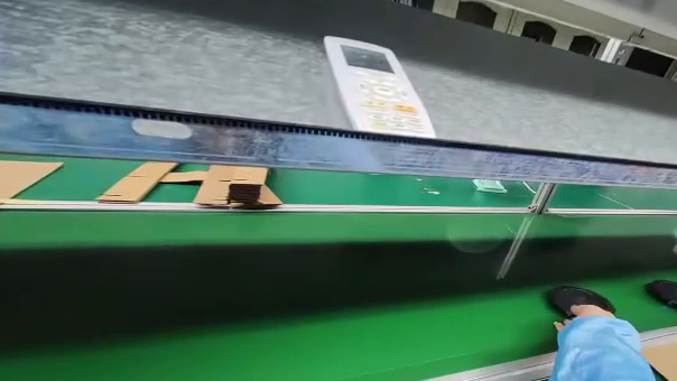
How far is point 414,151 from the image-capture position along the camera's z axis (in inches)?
8.50

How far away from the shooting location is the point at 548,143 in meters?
0.292

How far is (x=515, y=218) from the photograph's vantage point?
1.106 meters

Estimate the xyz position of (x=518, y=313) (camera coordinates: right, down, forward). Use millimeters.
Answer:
(315, 291, 554)

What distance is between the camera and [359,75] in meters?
0.268

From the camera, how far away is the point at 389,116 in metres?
0.227

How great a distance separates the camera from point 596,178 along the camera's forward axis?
24.5cm

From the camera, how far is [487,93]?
0.337 meters

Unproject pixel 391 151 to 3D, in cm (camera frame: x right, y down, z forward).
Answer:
(3.1, -2.9, 21.5)

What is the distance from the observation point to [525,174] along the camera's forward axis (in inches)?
9.20

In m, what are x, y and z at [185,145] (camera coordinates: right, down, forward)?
(-0.066, -0.025, 0.206)

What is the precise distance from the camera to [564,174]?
23.9 cm
